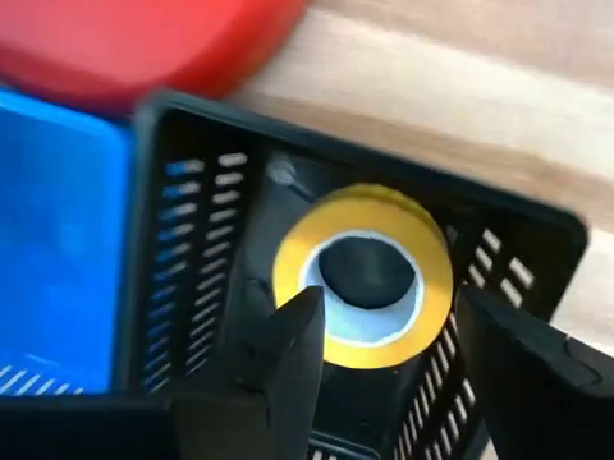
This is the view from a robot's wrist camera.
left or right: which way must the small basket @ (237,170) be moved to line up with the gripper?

right

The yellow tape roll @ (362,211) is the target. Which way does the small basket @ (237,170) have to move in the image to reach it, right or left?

right

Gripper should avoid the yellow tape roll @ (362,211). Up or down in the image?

down

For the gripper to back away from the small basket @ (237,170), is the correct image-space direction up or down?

down

